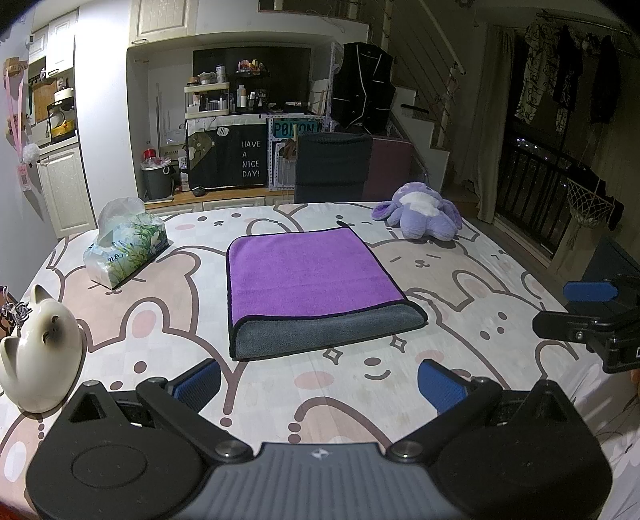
What distance separates the bunny-print table seen at 360,384 from the purple plush toy seen at 420,216, in meters? Return JSON.
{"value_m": 0.457}
Estimate the camera's range to the bunny-print table seen at 360,384. (Unit: meters) Return JSON.
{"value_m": 0.370}
Now determine: the purple plush toy seen at 420,216 or the tissue pack seen at 123,244, which is farther from the camera? Return JSON.
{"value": "purple plush toy"}
1m: is the purple towel seen at 308,272 farther than that from the camera? Return JSON.
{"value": false}
Does the camera see pixel 361,217 from a shorter distance than pixel 463,397? Return JSON.
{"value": false}
